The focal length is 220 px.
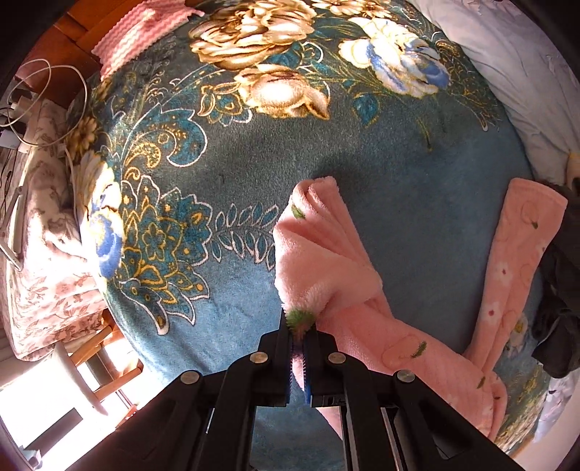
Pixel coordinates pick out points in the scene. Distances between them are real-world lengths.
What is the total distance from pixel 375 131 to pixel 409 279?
0.155 metres

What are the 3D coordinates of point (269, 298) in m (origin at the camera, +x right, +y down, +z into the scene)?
(-0.020, 0.046, 0.203)

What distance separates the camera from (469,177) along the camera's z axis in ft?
0.666

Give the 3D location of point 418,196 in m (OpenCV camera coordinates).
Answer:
(0.129, -0.054, 0.195)

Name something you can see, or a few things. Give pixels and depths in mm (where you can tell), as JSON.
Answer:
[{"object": "floral quilt", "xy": [44, 254]}, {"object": "wooden stool", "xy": [118, 384]}, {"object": "teal floral blanket", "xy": [225, 163], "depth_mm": 204}, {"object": "fluffy pink garment", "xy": [326, 250]}]

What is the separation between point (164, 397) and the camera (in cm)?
4.9

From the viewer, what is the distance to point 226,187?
0.203 m

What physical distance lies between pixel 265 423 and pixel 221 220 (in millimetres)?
218

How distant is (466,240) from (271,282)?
0.226m

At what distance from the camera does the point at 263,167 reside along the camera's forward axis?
20.5 cm

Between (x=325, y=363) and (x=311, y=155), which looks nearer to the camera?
(x=325, y=363)

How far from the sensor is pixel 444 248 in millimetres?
198

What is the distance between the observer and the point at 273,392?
6.2cm

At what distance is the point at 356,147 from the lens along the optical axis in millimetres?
197

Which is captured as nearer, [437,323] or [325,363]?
[325,363]

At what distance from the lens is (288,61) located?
0.204m

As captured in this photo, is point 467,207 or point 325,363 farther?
point 467,207

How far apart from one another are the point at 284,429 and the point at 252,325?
0.424 feet
